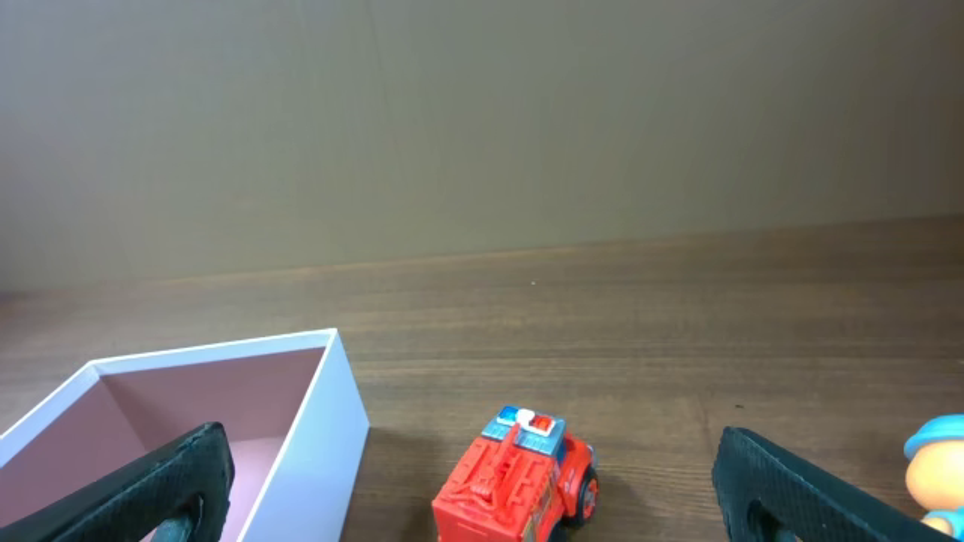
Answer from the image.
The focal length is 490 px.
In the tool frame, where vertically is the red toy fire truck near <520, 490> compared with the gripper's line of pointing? down 0.118 meters
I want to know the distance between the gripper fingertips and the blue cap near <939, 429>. ~0.288 meters
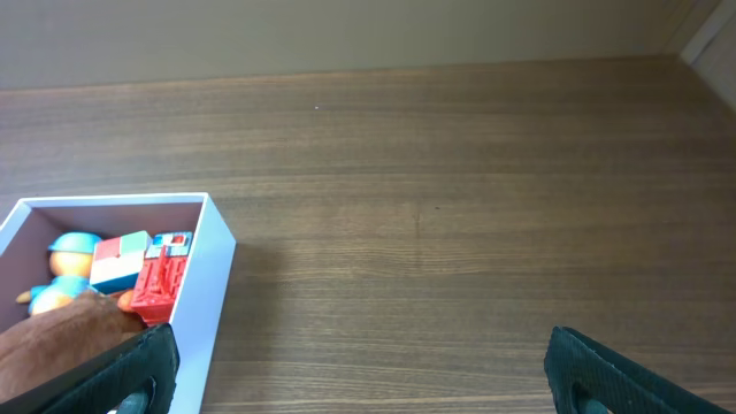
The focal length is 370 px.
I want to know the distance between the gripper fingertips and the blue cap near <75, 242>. ~0.416 meters
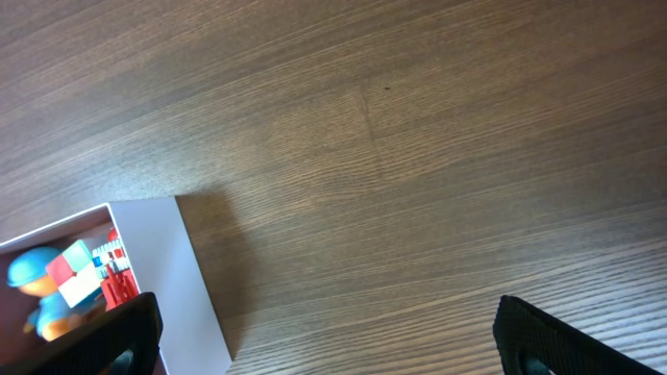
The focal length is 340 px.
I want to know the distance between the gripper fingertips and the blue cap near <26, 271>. ~0.386 meters
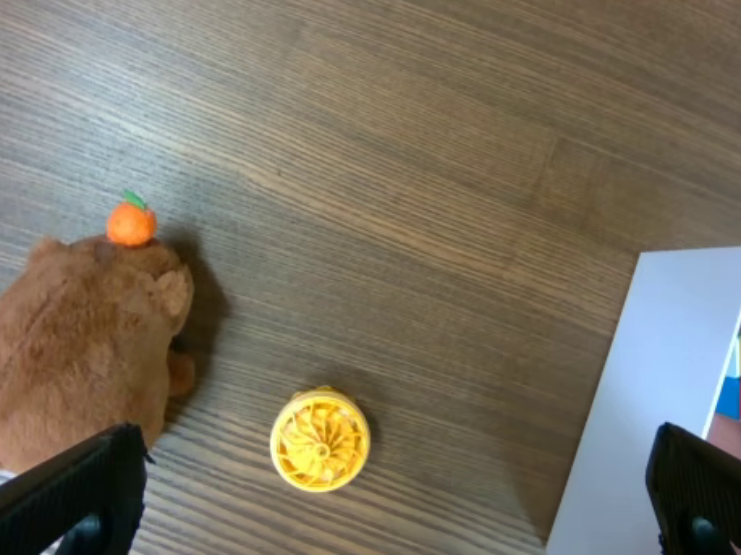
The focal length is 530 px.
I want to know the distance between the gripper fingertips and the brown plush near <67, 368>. ~0.164 meters
